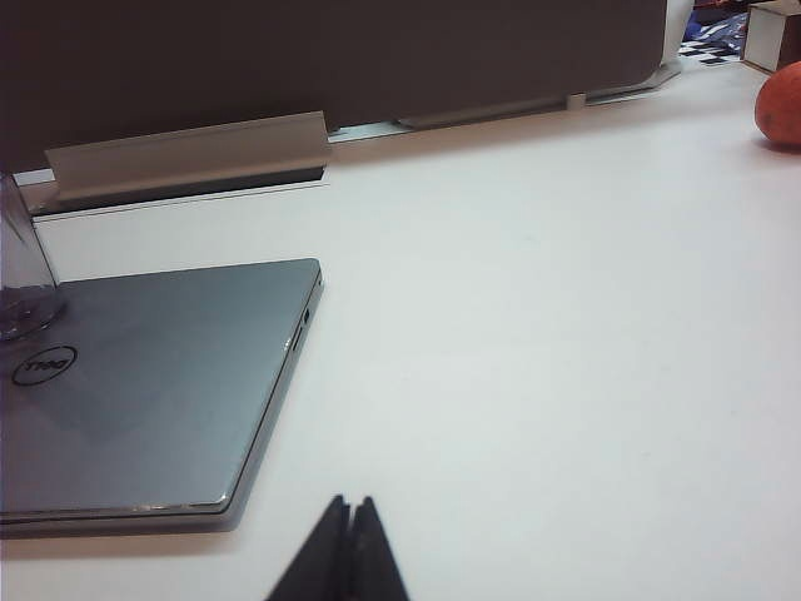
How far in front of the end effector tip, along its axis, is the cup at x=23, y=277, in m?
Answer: ~0.27 meters
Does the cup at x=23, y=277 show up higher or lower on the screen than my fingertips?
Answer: higher
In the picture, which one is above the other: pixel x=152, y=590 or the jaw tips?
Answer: the jaw tips
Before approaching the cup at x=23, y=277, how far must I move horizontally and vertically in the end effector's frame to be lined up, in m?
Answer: 0.26 meters to the left, then 0.11 meters down
